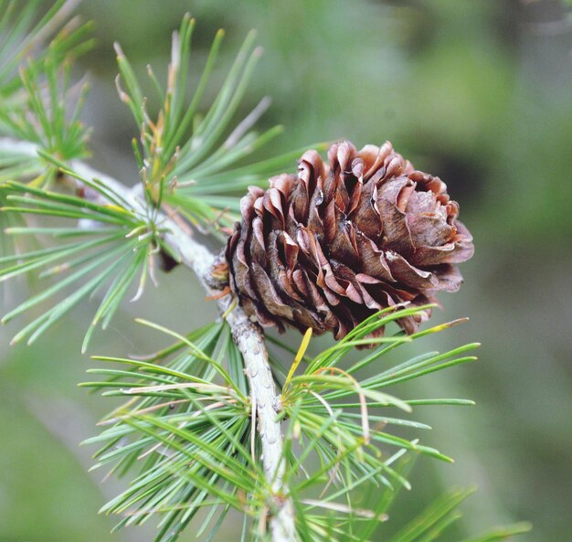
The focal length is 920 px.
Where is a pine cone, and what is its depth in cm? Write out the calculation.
Pixel: (344, 242)
Edges: (229, 266), (456, 218)
Span in the image = √((456 - 229)² + (266 - 218)²) = 232 px
Real span ≈ 3.0 cm
Distance from the camera = focal length × real span / span in the image = 920 × 3.0 / 232 = 11.9 cm
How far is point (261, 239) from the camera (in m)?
0.12
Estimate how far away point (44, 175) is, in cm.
15.1
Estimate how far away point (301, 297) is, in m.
0.12
